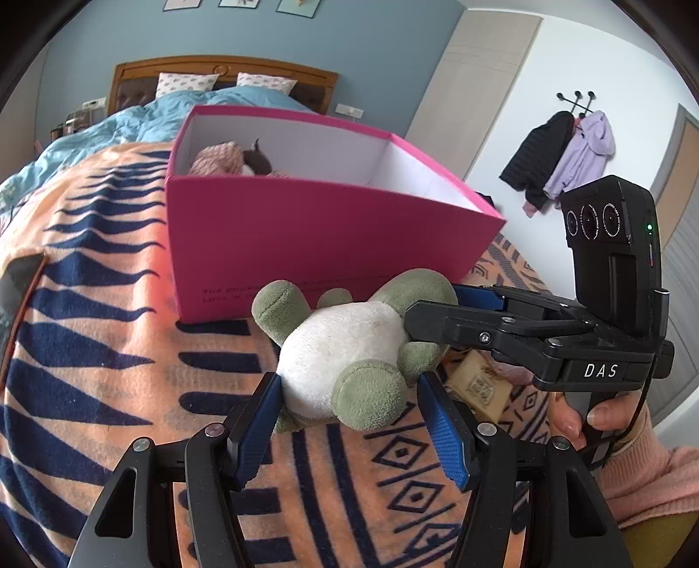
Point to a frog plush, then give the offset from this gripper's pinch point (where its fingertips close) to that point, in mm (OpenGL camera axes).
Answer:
[350, 350], offset (-1, 17, 18)

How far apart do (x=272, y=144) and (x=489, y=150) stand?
181.9 centimetres

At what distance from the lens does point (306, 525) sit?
0.106 meters

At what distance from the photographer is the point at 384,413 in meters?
0.097

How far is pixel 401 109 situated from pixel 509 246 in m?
2.182

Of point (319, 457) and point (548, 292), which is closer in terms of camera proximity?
point (319, 457)

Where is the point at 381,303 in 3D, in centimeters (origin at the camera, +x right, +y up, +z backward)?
(1.4, 0.2, -13.4)

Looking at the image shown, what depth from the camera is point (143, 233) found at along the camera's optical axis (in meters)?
0.191

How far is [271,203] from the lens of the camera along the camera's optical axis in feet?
0.406

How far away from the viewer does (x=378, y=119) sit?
1957 mm

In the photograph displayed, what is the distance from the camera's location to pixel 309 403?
10.8 cm

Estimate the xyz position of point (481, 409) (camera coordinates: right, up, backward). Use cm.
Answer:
(9.2, -7.2, -16.9)

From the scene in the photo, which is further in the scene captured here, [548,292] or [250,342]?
[548,292]

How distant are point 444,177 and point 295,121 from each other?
0.204 meters

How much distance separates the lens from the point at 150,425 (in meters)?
0.110

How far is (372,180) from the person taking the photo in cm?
40.6

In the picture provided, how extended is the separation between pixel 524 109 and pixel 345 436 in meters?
2.049

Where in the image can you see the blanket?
(109, 350)
